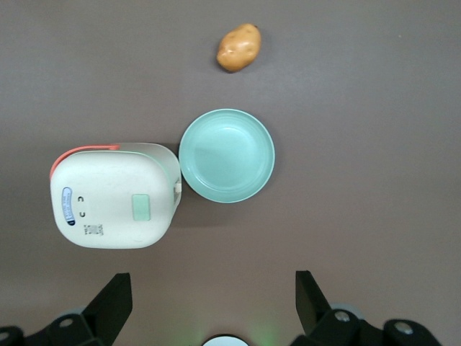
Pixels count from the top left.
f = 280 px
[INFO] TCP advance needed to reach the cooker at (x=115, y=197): 27.1 cm
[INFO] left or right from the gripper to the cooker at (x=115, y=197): left
